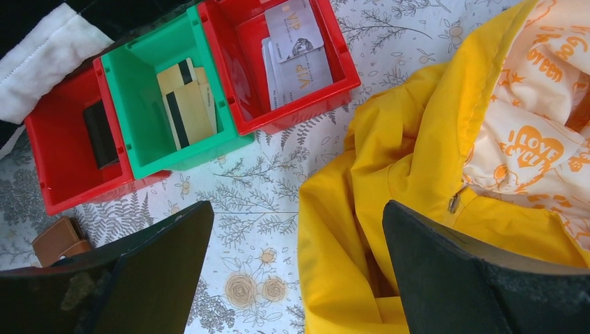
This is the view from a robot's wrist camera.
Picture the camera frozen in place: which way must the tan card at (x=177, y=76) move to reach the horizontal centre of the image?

right

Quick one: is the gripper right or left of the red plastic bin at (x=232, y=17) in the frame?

right

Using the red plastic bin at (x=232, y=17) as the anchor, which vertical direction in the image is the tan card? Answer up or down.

down

